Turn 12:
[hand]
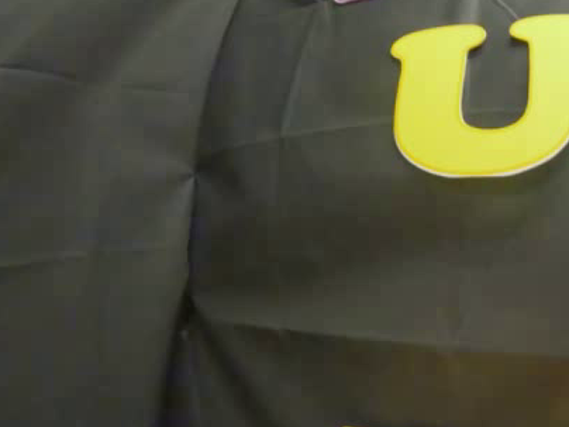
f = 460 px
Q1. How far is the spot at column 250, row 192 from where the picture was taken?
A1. around 25.0 inches

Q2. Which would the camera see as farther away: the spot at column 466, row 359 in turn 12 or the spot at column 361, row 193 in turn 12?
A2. the spot at column 361, row 193 in turn 12

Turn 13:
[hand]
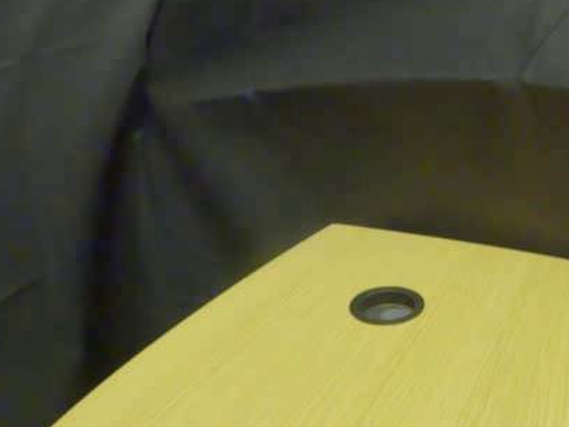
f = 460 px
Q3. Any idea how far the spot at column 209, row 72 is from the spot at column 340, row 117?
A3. around 9.0 inches

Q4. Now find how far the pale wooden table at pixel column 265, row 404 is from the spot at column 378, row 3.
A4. around 16.4 inches

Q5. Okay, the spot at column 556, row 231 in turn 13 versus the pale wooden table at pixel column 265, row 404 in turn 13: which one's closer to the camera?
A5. the pale wooden table at pixel column 265, row 404 in turn 13

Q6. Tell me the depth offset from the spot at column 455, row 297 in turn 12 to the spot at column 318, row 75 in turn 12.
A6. around 6.0 inches

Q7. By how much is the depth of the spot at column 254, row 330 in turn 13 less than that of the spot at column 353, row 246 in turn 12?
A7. 8.1 inches

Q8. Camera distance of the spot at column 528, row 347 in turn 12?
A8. around 15.0 inches

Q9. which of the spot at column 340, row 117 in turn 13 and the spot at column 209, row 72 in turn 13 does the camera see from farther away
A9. the spot at column 209, row 72 in turn 13

